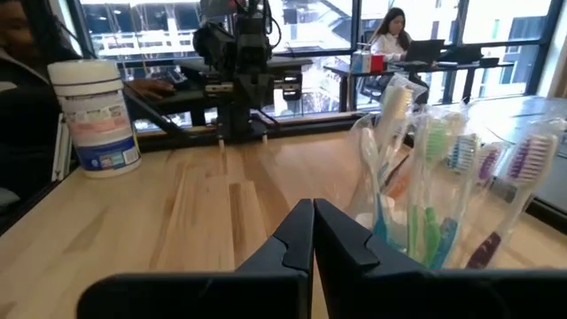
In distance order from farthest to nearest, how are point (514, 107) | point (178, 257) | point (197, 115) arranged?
point (514, 107) > point (197, 115) > point (178, 257)

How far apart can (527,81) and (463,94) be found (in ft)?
6.35

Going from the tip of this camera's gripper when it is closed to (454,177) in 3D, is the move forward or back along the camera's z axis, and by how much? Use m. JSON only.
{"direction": "forward", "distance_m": 0.102}

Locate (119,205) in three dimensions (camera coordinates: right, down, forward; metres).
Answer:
(-0.274, 0.074, 0.459)

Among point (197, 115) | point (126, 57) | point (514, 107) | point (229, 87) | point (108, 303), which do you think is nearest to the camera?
point (108, 303)

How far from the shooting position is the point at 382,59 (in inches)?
89.39

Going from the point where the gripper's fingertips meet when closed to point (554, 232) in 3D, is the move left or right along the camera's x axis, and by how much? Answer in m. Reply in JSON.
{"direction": "right", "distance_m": 0.330}

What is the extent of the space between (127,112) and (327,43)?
3.33 meters

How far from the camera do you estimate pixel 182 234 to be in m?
0.39

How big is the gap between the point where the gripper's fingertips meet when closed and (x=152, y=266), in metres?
0.30

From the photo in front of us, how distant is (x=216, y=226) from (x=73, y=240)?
0.19 m

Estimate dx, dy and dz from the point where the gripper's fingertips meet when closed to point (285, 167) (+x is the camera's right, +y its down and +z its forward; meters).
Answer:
(-0.017, -0.001, 0.462)

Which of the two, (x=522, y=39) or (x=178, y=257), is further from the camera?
(x=522, y=39)

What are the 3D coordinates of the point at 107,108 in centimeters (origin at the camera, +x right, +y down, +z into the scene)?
(-32.8, -9.1, 51.4)

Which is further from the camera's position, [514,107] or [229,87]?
[514,107]

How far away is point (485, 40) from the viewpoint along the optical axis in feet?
12.19

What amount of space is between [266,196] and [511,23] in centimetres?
471.4

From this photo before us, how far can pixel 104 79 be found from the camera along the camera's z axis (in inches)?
19.73

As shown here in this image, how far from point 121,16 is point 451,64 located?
10.754ft

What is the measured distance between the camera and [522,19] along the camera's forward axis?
3.69 metres

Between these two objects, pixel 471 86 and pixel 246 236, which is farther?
pixel 471 86

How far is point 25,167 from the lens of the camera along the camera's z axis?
63.7 cm

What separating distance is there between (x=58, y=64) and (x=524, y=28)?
501.6 cm

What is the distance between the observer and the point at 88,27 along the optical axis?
296.4 cm

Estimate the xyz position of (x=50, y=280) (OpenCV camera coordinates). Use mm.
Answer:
(-268, 136, 317)

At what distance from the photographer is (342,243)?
6.9 centimetres

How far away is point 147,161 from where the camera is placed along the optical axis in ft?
2.03
